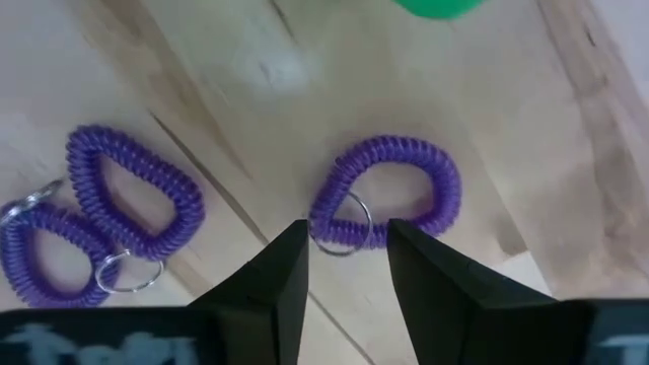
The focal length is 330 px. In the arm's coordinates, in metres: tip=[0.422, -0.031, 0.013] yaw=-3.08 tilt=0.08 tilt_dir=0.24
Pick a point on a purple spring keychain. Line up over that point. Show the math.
Purple spring keychain: at (383, 148)
Where the gripper would land: (354, 213)
Error right in the picture: about 0.010 m
Error up in the picture: about 0.026 m
Picture right, in the arm's axes = (cos(yaw), sin(yaw)) = (cos(-3.08), sin(-3.08)) = (-0.998, -0.062)
Picture up, in the arm's axes = (-sin(yaw), cos(yaw)) = (0.062, -0.998)
Move = error right * picture right + error up * picture up = 0.010 * (-0.998, -0.062) + 0.026 * (0.062, -0.998) = (-0.008, -0.027) m
Goal = tip + move = (0.422, -0.031) + (-0.008, -0.027) = (0.414, -0.058) m
Distance to move = sqrt((-0.008)^2 + (-0.027)^2) = 0.028 m
Lined up already (within 0.02 m)? 0.028 >= 0.02, so no
